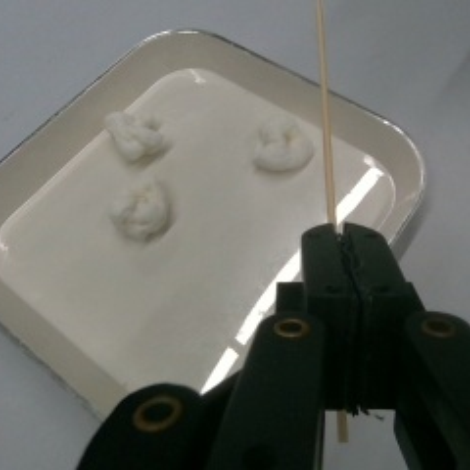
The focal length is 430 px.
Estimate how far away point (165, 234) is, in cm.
17.7
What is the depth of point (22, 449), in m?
0.146
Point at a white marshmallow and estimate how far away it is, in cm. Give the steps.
Location: (282, 151)
Opposite edges: (257, 143), (312, 143)
Apparent size = 312 - 257 = 55 px
True size ~ 2.4 cm
Depth = focal length * true size / apparent size = 430 * 2.4 / 55 = 18.8 cm
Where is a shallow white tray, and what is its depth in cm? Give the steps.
Location: (136, 314)
Opposite edges: (35, 353), (289, 72)
Apparent size = sqrt((289 - 35)**2 + (353 - 72)**2) = 379 px
True size ~ 15.1 cm
Depth = focal length * true size / apparent size = 430 * 15.1 / 379 = 17.1 cm
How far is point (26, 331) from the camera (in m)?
0.150
